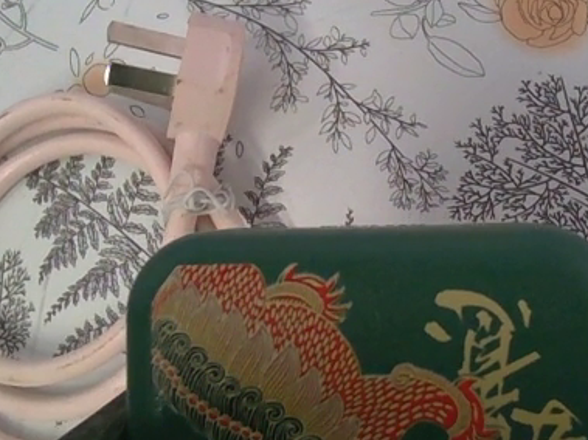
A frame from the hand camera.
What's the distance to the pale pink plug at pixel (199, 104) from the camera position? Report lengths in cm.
Approximately 17.4 centimetres.
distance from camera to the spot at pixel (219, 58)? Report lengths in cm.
Around 17.2 centimetres.
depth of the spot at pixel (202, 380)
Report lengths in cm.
7.7 centimetres or so.
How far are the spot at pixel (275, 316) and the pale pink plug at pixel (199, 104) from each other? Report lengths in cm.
10.9 centimetres
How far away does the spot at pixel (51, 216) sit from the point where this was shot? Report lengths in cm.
Close to 22.0 centimetres.
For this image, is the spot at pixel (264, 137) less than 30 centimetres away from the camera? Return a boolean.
true
